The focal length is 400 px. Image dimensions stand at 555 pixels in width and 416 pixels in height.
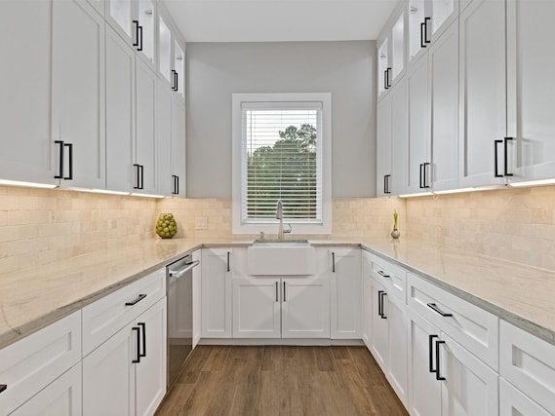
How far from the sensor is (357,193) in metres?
3.97

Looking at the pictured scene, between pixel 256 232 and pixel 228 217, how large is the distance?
0.31 metres

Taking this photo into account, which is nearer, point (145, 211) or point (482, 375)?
point (482, 375)

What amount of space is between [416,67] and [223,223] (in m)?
2.23

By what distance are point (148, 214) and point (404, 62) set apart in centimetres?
258

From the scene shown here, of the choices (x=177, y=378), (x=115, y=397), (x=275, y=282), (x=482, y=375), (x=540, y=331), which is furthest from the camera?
(x=275, y=282)

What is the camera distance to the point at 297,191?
4046mm

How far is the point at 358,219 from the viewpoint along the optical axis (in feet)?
13.0

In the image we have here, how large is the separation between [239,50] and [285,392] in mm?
3122

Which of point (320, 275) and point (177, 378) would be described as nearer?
point (177, 378)

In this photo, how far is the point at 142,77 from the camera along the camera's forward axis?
2.79 metres

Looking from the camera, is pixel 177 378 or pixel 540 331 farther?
pixel 177 378

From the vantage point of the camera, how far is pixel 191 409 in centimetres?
243

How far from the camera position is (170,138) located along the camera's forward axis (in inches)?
137

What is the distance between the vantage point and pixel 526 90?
157 cm

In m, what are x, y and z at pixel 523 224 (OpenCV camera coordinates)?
(1.29, 0.09, 2.09)

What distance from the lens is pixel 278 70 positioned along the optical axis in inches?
156

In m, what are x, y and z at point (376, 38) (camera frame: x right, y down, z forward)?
(0.96, -1.65, 3.88)

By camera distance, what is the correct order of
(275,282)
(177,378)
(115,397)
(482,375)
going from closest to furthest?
(482,375)
(115,397)
(177,378)
(275,282)

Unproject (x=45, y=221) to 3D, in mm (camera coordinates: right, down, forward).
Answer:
(-1241, 73, 2142)

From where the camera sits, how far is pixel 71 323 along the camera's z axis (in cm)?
131

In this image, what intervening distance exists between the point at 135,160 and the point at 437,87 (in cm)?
199

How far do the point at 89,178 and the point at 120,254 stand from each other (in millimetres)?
753
